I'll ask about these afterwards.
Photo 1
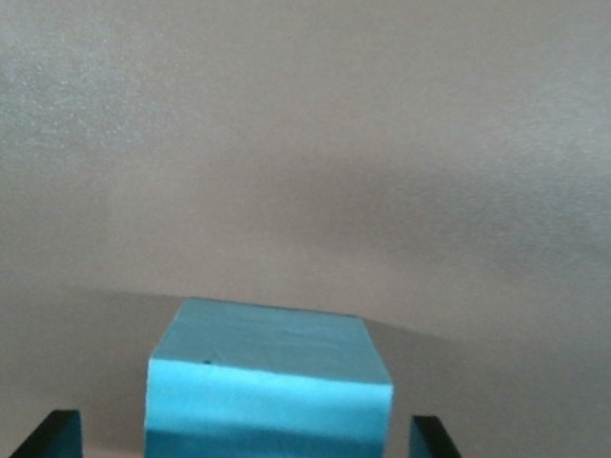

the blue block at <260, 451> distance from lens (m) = 0.141
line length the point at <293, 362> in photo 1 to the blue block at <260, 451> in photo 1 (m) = 0.024
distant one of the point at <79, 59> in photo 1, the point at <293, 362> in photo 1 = point at <79, 59> in photo 1
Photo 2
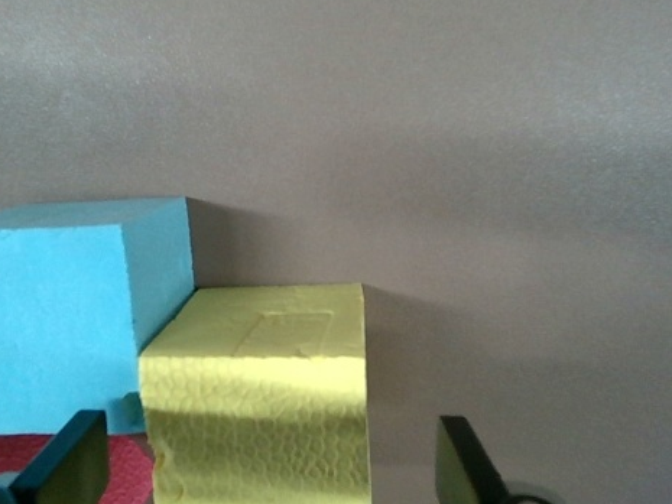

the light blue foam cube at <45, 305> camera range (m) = 0.145
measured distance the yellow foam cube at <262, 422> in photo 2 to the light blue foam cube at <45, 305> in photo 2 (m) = 0.065
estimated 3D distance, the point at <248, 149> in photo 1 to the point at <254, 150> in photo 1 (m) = 0.002
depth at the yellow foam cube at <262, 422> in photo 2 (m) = 0.145
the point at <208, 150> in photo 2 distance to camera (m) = 0.192
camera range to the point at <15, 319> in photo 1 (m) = 0.193
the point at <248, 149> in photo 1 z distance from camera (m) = 0.187
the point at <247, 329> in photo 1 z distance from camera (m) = 0.170
